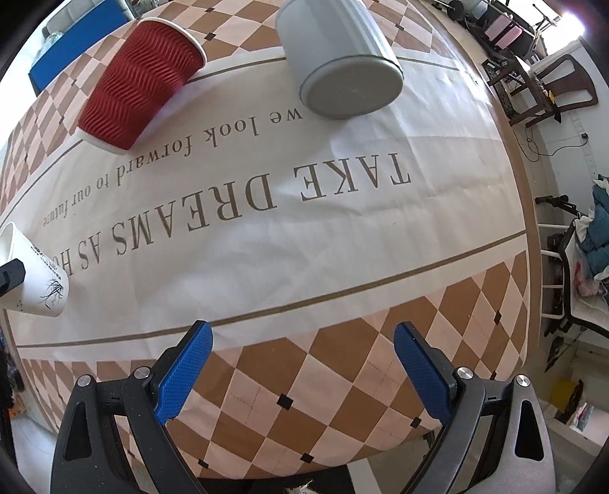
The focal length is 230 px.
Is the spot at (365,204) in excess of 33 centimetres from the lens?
no
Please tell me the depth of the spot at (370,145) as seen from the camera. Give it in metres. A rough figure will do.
approx. 0.18 metres
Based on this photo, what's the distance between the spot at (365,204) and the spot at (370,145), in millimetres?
approx. 54 millimetres
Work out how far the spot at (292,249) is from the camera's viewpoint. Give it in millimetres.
approx. 178 millimetres
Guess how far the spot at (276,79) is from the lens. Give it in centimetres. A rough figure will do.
approx. 17 centimetres
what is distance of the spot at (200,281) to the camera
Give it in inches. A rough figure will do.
approx. 7 inches
